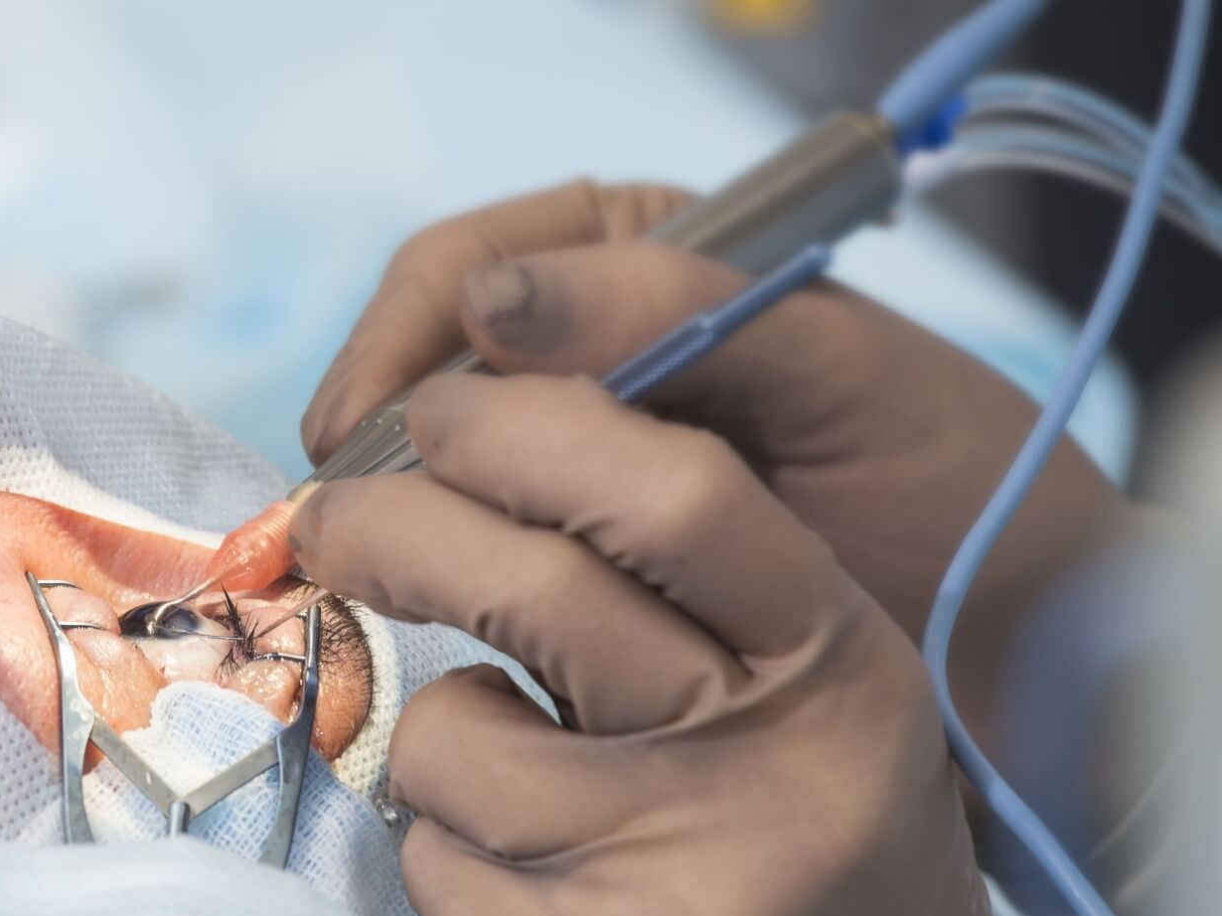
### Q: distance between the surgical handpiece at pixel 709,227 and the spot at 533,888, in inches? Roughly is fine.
Approx. 4 inches

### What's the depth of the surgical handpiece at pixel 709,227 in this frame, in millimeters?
Approx. 292 millimeters

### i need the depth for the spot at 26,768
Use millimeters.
Approx. 261 millimeters

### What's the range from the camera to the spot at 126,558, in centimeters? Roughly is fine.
Approx. 30 centimeters

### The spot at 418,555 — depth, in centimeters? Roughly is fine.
Approx. 25 centimeters

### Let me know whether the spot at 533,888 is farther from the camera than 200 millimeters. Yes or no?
Yes

